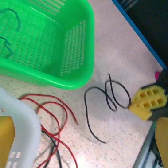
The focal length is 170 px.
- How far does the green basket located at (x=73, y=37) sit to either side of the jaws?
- 2.8 cm to the left
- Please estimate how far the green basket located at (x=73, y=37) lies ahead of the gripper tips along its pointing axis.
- 32.7 cm
